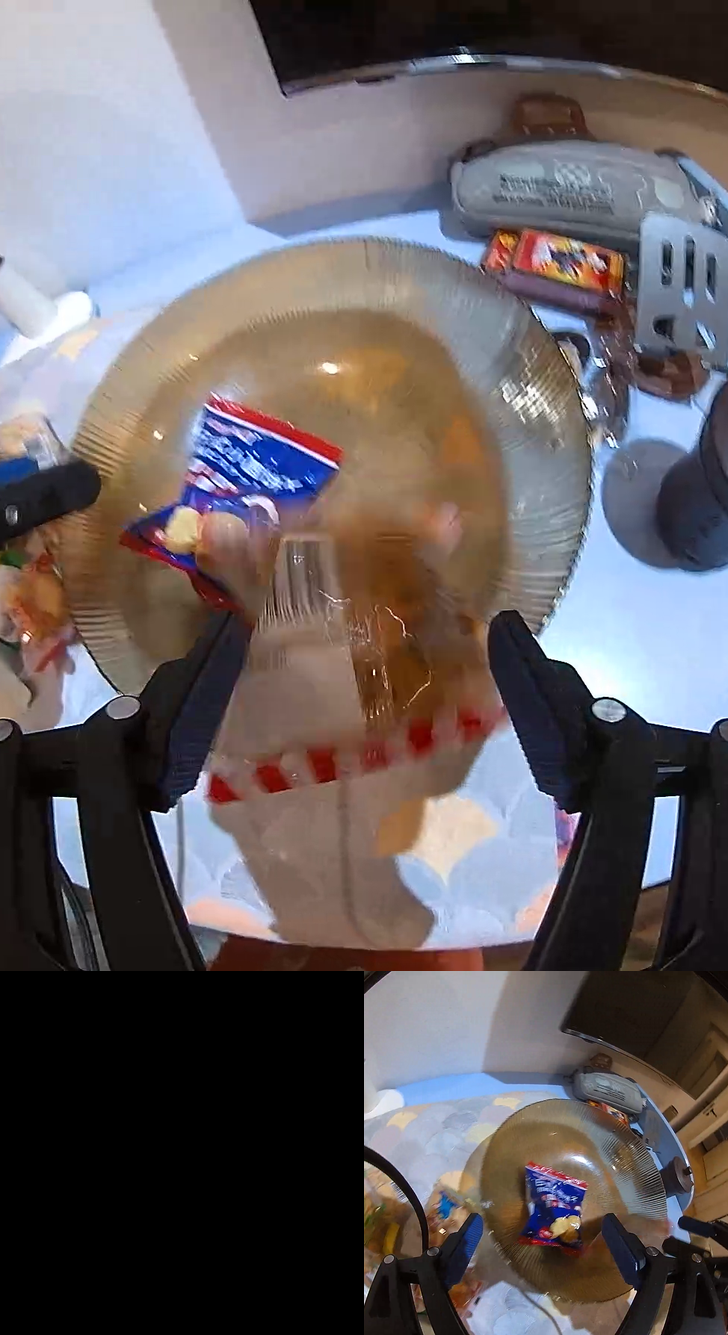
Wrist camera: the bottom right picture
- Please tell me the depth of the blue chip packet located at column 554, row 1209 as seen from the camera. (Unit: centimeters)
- ~18.3 centimeters.
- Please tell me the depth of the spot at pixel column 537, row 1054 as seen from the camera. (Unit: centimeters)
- ~36.9 centimeters.
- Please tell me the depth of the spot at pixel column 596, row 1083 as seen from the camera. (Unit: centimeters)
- ~37.3 centimeters.
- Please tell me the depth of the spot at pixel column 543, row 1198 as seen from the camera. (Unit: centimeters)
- ~19.0 centimeters.
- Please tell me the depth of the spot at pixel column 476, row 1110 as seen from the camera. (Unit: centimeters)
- ~27.2 centimeters.
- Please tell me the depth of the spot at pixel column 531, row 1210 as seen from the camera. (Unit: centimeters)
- ~18.3 centimeters.
